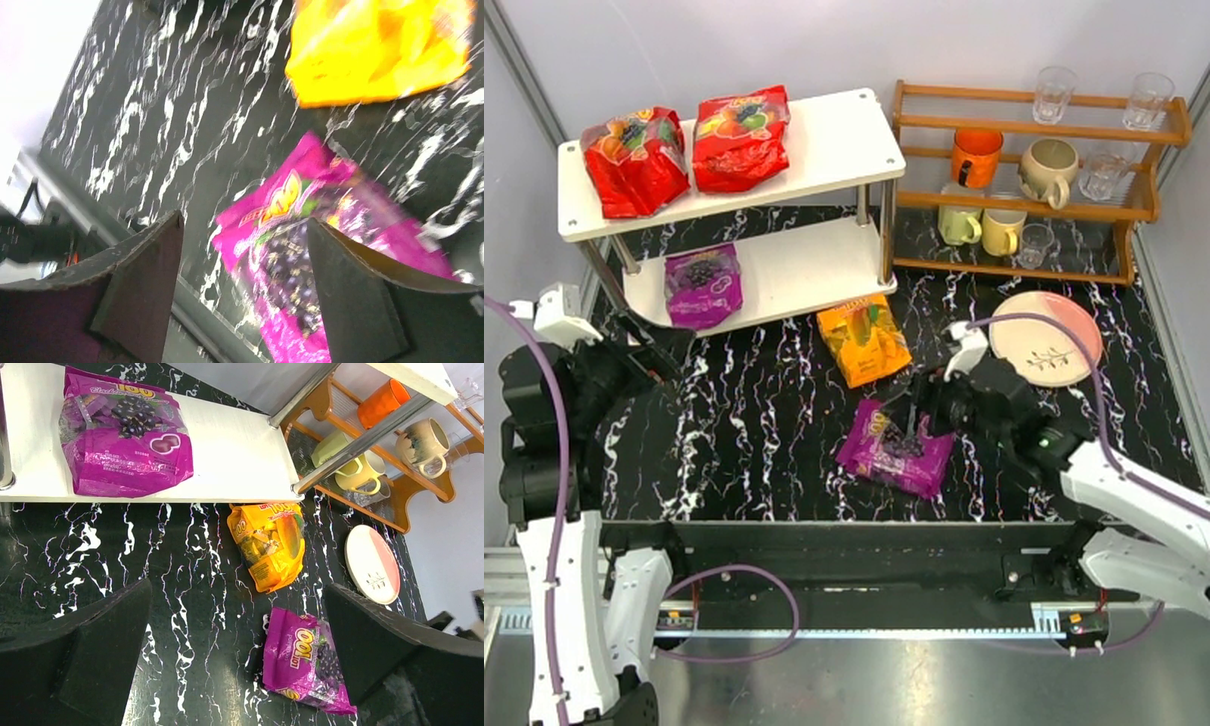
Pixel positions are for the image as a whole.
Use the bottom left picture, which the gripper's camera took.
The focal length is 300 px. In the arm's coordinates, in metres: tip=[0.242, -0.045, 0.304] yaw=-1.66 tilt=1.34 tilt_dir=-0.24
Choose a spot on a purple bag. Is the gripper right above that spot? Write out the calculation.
Purple bag: pixel (307, 666)
Going straight down, the gripper lands at: (115, 642)
Gap right in the picture ≈ 0.268 m
Gap up in the picture ≈ -0.022 m
Picture right, in the arm's axes = (cos(yaw), sin(yaw)) = (cos(-1.66), sin(-1.66)) = (-0.089, -0.996)
Picture up, in the arm's axes = (-sin(yaw), cos(yaw)) = (0.996, -0.089)
Move = gap right · picture right + gap up · picture up = 0.268 · (-0.089, -0.996) + (-0.022) · (0.996, -0.089) = (-0.046, -0.265) m
New position = tip + move = (0.242, -0.045) + (-0.046, -0.265) = (0.196, -0.310) m
Distance to move = √((-0.046)² + (-0.265)²) = 0.269 m
Lined up (within 0.02 m)? 0.269 ≥ 0.02, so no
